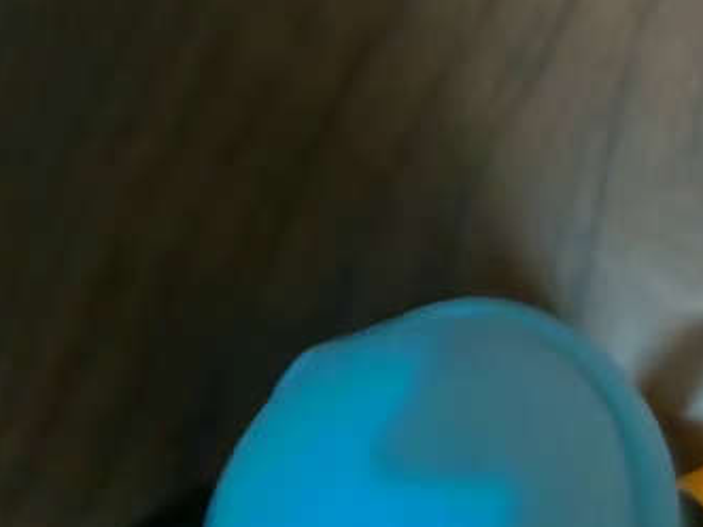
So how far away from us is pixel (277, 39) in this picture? Somewhere near 3.4 inches.
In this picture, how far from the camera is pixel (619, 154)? 3.6 inches, roughly.
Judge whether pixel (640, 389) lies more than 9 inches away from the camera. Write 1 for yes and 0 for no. 0
